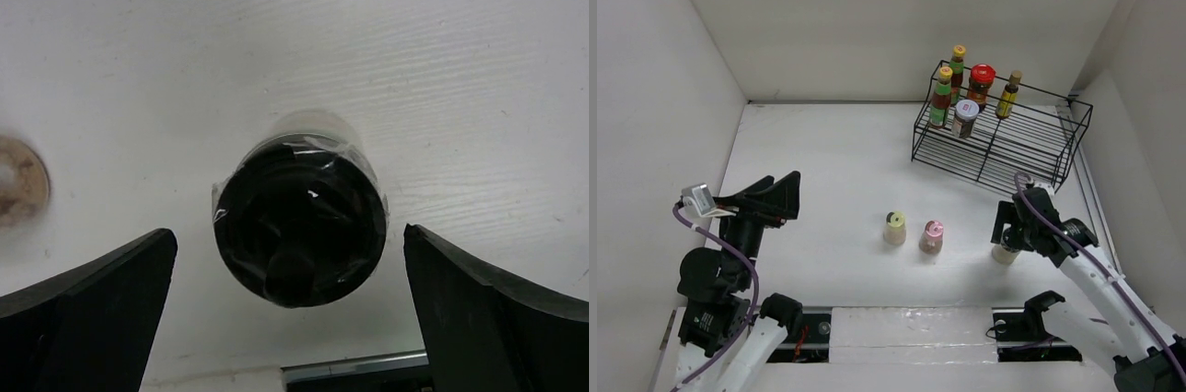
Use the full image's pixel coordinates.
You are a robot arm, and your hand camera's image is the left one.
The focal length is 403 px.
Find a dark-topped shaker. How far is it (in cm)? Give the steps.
Location: (300, 222)
Endpoints: (244, 158), (364, 281)
Size in pixels = √((364 - 244)² + (281 - 158)²) = 172 px
Real size ≈ 6.1 cm
Distance = focal length · real size / size in pixels = 403 · 6.1 / 172 = 14.3 cm
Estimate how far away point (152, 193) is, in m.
0.255
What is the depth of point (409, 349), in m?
0.278
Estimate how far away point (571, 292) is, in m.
0.260
